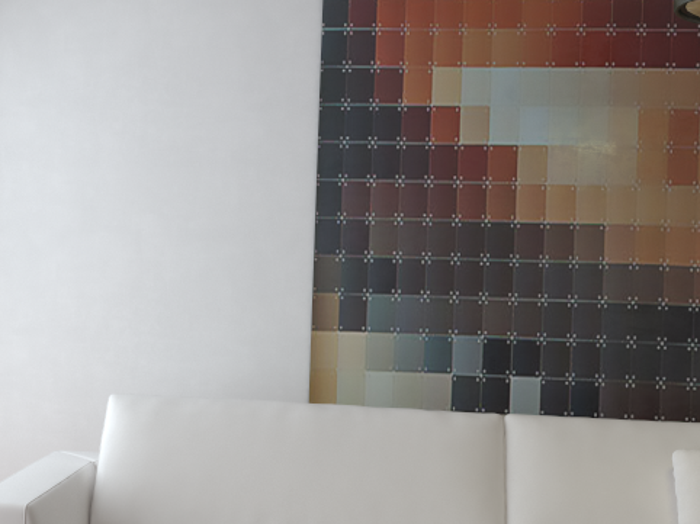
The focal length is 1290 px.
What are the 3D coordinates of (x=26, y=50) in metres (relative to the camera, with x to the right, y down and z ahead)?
(-1.27, -0.83, 4.96)

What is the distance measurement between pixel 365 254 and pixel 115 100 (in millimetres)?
1139

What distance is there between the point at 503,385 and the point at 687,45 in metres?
1.42

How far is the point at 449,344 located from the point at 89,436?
143cm

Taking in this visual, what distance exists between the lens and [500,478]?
4.12 m

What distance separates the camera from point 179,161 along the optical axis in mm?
4937

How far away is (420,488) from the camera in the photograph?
405 centimetres

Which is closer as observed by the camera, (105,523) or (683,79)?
(105,523)

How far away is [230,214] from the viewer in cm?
493

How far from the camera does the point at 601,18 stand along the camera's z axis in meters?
4.87

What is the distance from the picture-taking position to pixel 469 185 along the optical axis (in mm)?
4889

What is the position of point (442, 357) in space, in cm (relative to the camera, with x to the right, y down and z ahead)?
(34, 36, 490)

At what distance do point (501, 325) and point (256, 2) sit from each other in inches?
60.7

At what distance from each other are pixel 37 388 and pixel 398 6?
2.03 meters

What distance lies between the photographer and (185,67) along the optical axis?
4937 millimetres

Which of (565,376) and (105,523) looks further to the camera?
(565,376)

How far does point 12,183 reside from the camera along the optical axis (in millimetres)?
4962

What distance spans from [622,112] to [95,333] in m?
2.16

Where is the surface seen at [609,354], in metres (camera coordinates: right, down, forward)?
(0.95, 0.34, 4.88)

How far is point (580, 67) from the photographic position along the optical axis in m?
4.87

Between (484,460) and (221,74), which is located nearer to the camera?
(484,460)
